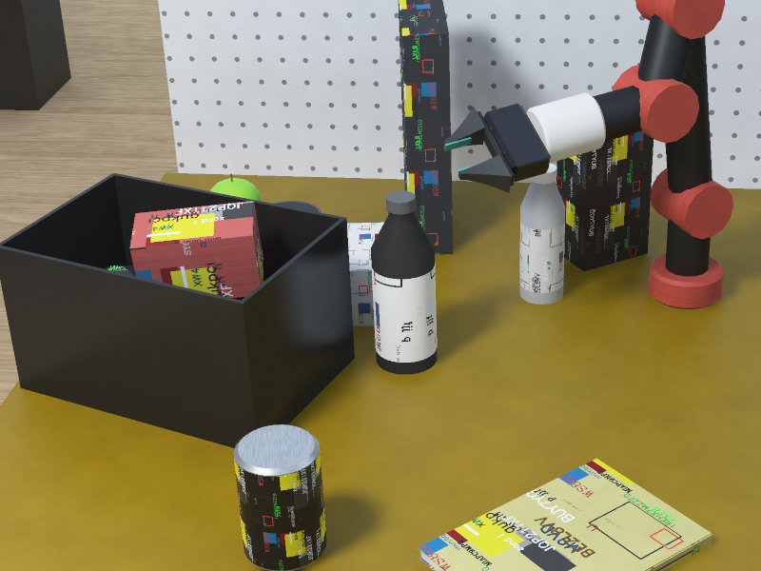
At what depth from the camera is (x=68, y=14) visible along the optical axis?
5.362 meters

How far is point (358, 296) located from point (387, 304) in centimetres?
11.6

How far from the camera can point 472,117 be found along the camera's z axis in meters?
1.463

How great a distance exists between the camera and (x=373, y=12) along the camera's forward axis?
1.960m

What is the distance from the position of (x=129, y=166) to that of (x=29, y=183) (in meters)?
0.284

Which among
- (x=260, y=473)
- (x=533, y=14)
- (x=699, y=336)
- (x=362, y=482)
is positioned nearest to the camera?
(x=260, y=473)

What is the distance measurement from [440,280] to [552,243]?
16.1cm

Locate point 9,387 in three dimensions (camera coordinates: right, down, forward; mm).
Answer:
(-790, 217, 3031)

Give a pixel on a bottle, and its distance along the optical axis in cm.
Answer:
(403, 290), 147.5 cm

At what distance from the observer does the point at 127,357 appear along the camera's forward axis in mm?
1429

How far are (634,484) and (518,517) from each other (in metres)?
0.119

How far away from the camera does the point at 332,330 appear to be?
1497mm

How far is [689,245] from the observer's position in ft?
5.246

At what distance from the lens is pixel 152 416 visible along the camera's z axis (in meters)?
1.451

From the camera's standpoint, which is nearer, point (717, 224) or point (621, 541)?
point (621, 541)

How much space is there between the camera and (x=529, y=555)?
1.233m

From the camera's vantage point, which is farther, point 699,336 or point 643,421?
point 699,336

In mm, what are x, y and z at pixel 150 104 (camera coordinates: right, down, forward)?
(-724, -571, 4492)
